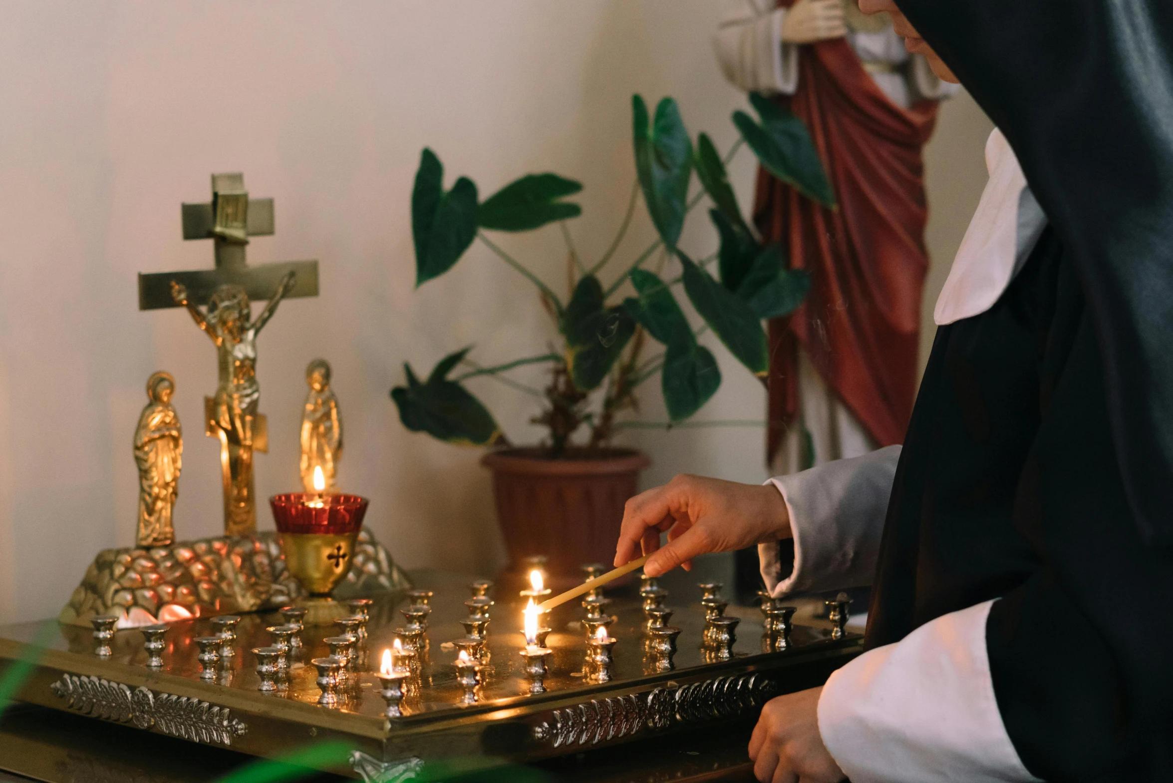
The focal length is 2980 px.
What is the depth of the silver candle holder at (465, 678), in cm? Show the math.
Endpoints: (465, 652), (465, 704)
Actual size ≈ 3.6 cm
Apparent size = 704 - 652 = 52 px
Depth = focal length * actual size / apparent size = 2980 * 3.6 / 52 = 206.3 cm
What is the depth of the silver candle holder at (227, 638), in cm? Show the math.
Endpoints: (225, 615), (225, 657)
Actual size ≈ 3.0 cm
Apparent size = 657 - 615 = 42 px
Depth = focal length * actual size / apparent size = 2980 * 3.0 / 42 = 212.9 cm
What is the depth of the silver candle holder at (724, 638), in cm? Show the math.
Endpoints: (724, 616), (724, 660)
Actual size ≈ 3.3 cm
Apparent size = 660 - 616 = 44 px
Depth = focal length * actual size / apparent size = 2980 * 3.3 / 44 = 223.5 cm
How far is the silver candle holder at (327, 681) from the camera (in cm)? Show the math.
Endpoints: (324, 657), (332, 707)
Actual size ≈ 3.5 cm
Apparent size = sqrt((332 - 324)^2 + (707 - 657)^2) = 51 px
Depth = focal length * actual size / apparent size = 2980 * 3.5 / 51 = 204.5 cm
